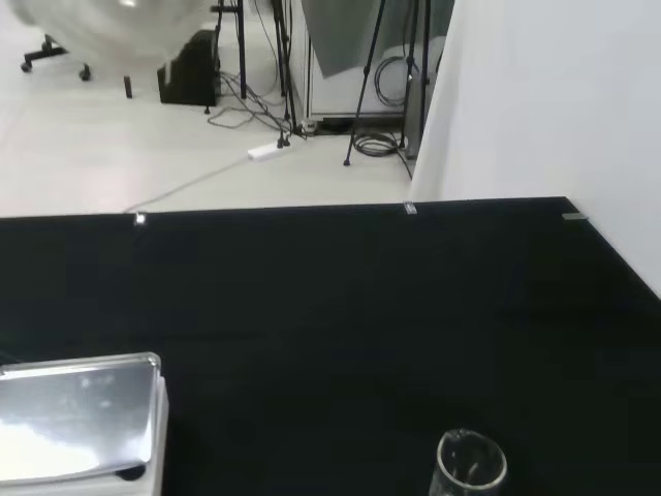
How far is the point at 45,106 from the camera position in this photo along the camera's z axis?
3.190 meters

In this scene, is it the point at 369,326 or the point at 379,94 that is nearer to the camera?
the point at 369,326

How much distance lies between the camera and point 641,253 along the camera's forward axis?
3.516 ft

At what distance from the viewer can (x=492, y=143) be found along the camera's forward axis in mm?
1614

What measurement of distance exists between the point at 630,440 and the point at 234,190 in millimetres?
2063

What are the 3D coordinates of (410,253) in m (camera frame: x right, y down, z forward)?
(0.132, 0.008, 1.081)

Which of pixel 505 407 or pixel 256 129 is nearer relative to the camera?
pixel 505 407

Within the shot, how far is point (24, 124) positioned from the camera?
301.0 cm

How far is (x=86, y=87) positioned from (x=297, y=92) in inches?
47.60

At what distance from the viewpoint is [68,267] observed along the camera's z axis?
3.254 feet

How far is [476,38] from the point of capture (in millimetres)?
1662

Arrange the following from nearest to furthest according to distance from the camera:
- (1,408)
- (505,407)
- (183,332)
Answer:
(1,408), (505,407), (183,332)

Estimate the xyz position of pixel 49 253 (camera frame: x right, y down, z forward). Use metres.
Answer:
(-0.455, 0.008, 1.019)

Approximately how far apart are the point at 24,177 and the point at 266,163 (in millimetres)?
999

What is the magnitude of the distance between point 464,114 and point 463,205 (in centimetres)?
63.3

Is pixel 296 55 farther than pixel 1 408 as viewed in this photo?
Yes

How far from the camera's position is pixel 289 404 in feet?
2.594

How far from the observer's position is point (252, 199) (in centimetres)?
257.8

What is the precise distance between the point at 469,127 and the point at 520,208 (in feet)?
1.882

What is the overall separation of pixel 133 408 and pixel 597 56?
0.991 m

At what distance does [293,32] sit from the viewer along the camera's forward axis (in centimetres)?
294.5

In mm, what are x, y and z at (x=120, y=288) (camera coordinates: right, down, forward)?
(-322, 60, 957)

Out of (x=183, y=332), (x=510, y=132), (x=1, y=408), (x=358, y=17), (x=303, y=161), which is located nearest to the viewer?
(x=1, y=408)
